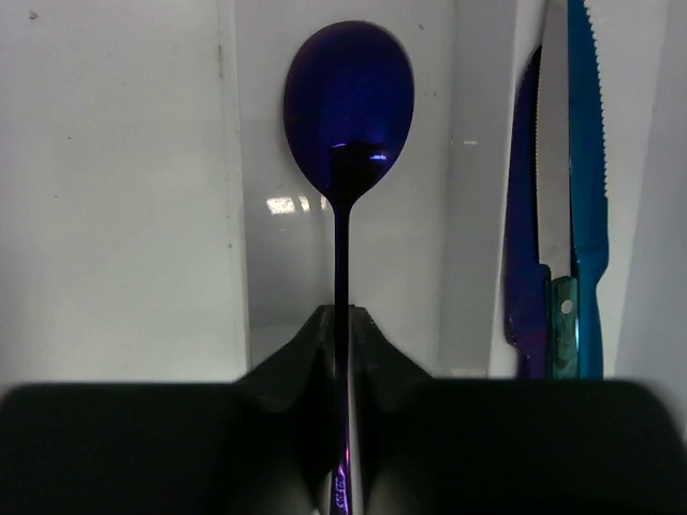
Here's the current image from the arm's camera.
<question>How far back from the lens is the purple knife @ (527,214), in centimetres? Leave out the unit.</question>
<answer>16.8</answer>
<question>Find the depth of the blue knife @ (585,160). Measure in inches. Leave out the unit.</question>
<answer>6.7</answer>
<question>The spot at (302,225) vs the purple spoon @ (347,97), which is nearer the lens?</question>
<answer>purple spoon @ (347,97)</answer>
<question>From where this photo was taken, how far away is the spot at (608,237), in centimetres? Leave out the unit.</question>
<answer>18.6</answer>
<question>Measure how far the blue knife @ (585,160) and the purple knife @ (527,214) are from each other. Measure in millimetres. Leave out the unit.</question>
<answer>33</answer>
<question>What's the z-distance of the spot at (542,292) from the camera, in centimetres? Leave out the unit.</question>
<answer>17.7</answer>
